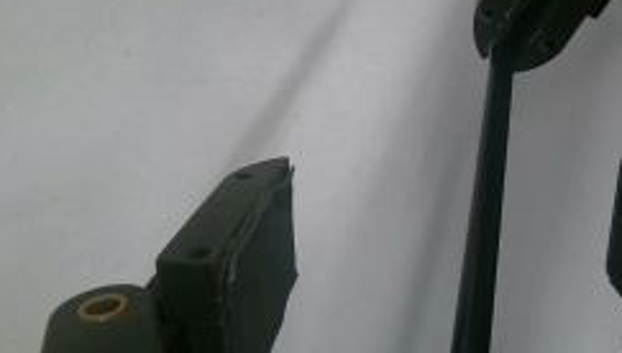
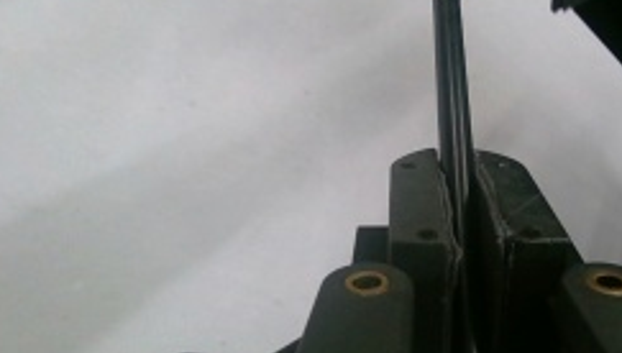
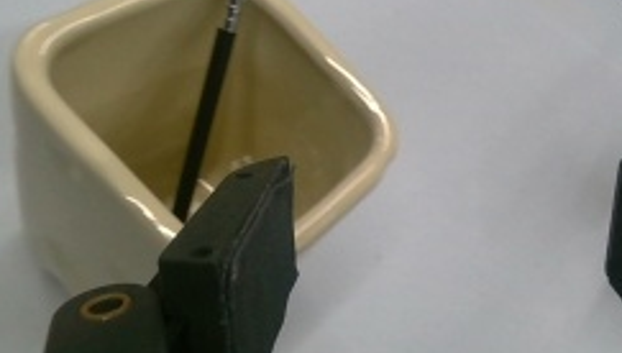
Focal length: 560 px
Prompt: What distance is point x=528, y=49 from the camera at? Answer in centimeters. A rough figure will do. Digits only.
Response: 41

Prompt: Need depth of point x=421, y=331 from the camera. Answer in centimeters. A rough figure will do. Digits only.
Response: 26

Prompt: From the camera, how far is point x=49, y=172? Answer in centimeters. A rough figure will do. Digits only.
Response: 15

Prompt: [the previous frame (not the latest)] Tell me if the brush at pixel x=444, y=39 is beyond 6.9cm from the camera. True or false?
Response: true

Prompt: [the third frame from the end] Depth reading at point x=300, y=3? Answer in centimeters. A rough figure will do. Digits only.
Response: 22

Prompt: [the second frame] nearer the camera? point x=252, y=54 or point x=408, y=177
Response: point x=408, y=177

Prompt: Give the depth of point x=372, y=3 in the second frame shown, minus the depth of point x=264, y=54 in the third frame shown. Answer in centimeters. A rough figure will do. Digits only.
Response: 9

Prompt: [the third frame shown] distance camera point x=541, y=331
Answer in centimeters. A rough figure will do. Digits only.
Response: 29

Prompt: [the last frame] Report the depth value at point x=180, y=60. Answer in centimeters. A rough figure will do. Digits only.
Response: 19

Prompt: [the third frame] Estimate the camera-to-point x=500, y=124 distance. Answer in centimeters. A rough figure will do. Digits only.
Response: 36

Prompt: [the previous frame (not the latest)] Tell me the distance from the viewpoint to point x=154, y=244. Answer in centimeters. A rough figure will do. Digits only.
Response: 15

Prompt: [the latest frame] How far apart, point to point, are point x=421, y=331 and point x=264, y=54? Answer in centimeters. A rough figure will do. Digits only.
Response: 15

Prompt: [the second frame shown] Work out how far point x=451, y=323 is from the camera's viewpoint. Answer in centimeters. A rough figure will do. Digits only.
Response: 8

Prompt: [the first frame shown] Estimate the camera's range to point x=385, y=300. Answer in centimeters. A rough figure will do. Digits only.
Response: 17

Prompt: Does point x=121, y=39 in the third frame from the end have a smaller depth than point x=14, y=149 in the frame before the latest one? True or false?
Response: false

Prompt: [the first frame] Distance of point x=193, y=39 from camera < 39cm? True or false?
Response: true

